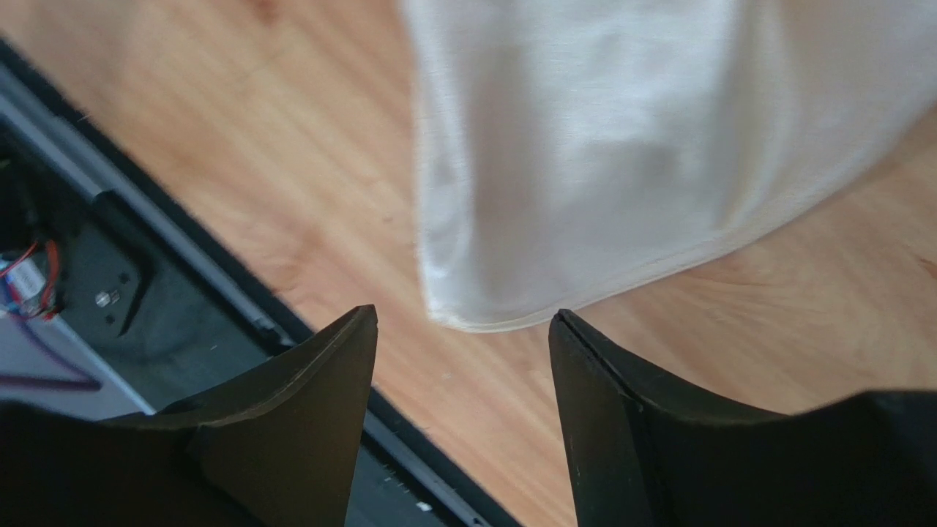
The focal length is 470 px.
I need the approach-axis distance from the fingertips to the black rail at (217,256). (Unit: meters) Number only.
0.083
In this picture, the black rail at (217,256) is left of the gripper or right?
left
